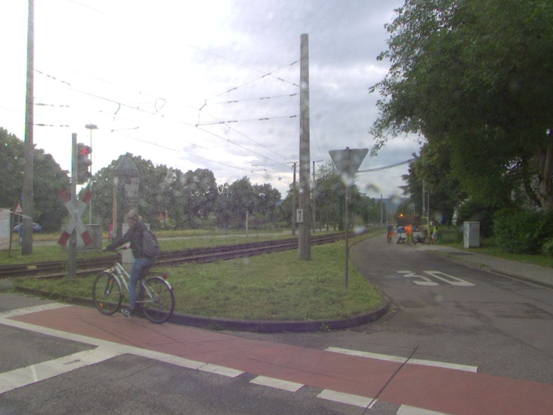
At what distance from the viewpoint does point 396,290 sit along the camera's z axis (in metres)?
11.4

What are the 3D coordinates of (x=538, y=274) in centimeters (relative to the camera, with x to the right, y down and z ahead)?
(792, 198, 1440)

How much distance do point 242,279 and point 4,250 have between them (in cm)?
1412

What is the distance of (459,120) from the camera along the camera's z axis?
20848mm

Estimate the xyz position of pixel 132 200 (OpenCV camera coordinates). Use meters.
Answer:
(-8.43, -0.43, 25.24)

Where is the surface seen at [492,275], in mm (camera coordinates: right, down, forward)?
(6818, 2103, 14924)

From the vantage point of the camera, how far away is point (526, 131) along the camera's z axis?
2072 cm

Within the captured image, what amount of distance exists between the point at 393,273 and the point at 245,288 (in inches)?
308

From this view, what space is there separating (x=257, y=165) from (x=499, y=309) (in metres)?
25.1

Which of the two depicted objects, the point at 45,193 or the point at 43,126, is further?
the point at 45,193

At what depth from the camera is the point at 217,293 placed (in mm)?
8446

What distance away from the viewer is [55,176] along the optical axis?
57.2 metres

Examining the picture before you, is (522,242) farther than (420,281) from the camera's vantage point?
Yes

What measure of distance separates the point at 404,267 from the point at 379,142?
33.8 feet

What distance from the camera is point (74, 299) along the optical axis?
26.9ft

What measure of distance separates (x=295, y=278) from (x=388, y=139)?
17.6m

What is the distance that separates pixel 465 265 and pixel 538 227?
4.38 meters

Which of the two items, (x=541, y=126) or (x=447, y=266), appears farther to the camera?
(x=541, y=126)

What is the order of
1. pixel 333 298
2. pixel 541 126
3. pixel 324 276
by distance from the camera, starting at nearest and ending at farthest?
1. pixel 333 298
2. pixel 324 276
3. pixel 541 126

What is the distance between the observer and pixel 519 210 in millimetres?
23075

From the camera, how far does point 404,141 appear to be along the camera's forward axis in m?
25.5

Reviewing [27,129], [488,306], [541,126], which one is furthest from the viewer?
[541,126]

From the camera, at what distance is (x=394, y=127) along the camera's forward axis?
86.7 feet
